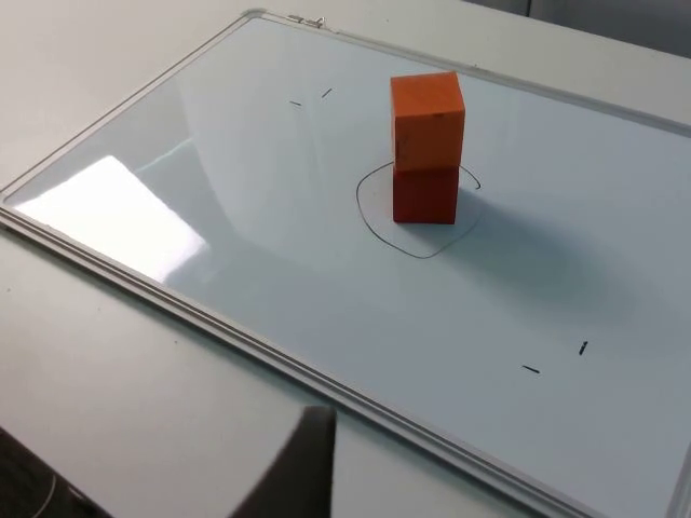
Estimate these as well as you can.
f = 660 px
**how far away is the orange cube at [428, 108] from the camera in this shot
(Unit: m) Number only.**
0.458

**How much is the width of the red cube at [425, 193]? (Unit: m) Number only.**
0.049

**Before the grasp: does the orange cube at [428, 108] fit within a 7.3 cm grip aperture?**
yes

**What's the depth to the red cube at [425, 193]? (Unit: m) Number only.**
0.505

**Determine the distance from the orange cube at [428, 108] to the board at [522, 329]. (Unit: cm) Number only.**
16.7

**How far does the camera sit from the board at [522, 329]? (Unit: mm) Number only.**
459

